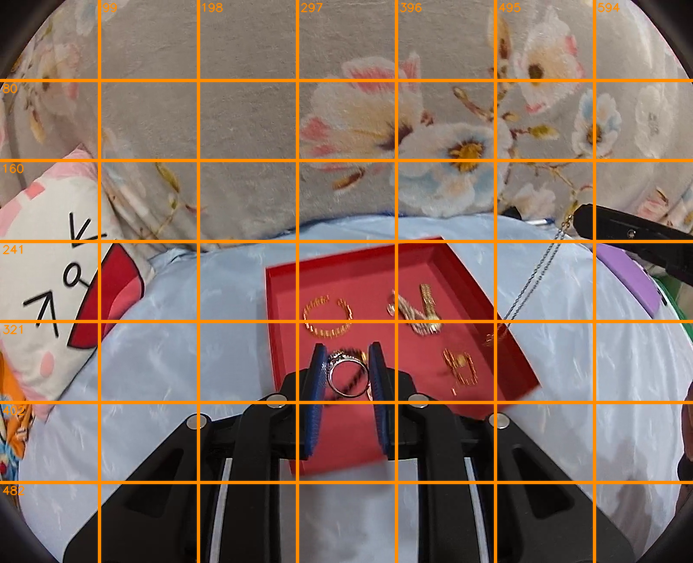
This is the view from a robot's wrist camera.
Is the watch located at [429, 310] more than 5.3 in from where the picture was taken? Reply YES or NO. YES.
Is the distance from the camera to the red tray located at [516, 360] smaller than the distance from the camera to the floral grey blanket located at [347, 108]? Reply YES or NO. YES.
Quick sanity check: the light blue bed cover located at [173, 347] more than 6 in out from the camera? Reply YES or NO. YES.
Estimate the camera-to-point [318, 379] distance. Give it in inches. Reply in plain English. Close to 3.6 in.
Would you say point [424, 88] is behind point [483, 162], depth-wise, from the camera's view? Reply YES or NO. NO.
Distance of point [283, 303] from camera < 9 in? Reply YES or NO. NO.
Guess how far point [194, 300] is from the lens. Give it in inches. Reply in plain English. 13.4 in from the camera.
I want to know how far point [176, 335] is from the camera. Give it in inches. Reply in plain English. I'd say 11.8 in.
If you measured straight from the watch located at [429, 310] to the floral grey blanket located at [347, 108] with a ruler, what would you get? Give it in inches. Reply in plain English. ~11.2 in
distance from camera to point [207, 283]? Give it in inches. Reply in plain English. Point [207, 283] sits about 14.4 in away.
